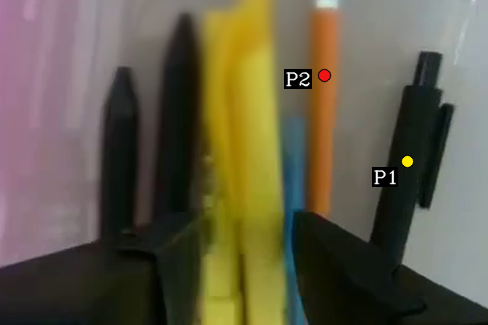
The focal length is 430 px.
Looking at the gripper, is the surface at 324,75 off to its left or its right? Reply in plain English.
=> Right, as far as I can tell.
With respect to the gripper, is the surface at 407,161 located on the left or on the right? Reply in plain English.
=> It's right for the surface at 407,161.
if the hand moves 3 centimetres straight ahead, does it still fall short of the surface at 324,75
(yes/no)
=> no
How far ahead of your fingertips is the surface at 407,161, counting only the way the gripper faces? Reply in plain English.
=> Still 1.4 centimetres.
